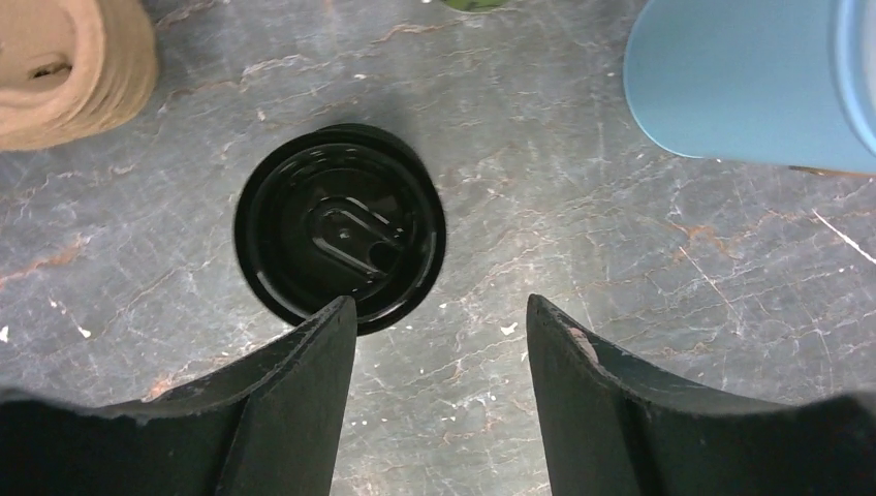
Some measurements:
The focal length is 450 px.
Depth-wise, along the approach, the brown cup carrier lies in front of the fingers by 0.084 m.
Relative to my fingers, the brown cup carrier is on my left.
